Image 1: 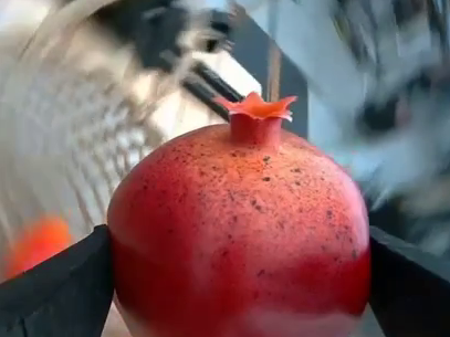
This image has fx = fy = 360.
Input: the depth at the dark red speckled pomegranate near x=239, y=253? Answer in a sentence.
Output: The range from the camera to the dark red speckled pomegranate near x=239, y=253 is 7.9 cm.
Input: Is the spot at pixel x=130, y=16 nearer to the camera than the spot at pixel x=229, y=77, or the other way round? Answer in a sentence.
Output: When the spot at pixel x=229, y=77 and the spot at pixel x=130, y=16 are compared by distance to the camera, the closer is the spot at pixel x=130, y=16.
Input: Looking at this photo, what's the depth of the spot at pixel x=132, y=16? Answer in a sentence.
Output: The estimated depth of the spot at pixel x=132, y=16 from the camera is 39.3 cm.
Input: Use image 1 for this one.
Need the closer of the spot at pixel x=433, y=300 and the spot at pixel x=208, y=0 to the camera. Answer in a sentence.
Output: When the spot at pixel x=433, y=300 and the spot at pixel x=208, y=0 are compared by distance to the camera, the closer is the spot at pixel x=433, y=300.
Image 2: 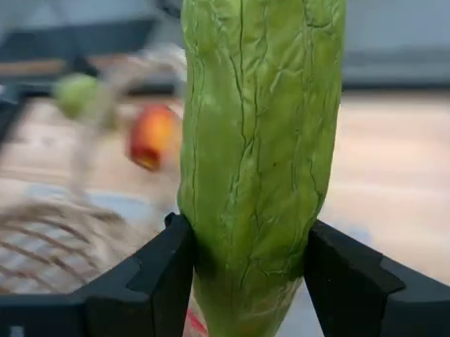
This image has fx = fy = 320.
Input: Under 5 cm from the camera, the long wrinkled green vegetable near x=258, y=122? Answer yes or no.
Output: No.
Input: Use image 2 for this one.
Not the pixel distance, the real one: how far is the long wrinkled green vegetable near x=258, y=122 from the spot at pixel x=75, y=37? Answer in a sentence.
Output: The long wrinkled green vegetable near x=258, y=122 and the spot at pixel x=75, y=37 sit about 269.4 cm from each other.
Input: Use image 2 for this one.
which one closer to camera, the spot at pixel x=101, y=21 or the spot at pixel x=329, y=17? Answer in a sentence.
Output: In the depth comparison of the spot at pixel x=101, y=21 and the spot at pixel x=329, y=17, the closer one is the spot at pixel x=329, y=17.
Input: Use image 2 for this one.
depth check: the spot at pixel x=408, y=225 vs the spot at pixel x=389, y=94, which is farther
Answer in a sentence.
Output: Of the spot at pixel x=408, y=225 and the spot at pixel x=389, y=94, the camera is farther from the spot at pixel x=389, y=94.
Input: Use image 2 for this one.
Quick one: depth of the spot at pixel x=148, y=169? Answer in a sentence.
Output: The distance between the lens and the spot at pixel x=148, y=169 is 45.6 cm.
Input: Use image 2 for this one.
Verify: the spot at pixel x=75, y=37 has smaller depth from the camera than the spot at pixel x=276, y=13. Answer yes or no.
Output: No.
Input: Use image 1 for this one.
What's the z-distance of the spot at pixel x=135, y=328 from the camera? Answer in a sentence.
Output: From where the picture was taken, the spot at pixel x=135, y=328 is about 9.3 cm away.
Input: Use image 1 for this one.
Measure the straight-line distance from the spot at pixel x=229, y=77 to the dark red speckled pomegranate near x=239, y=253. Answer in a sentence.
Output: distance from the spot at pixel x=229, y=77 to the dark red speckled pomegranate near x=239, y=253 is roughly 75.8 cm
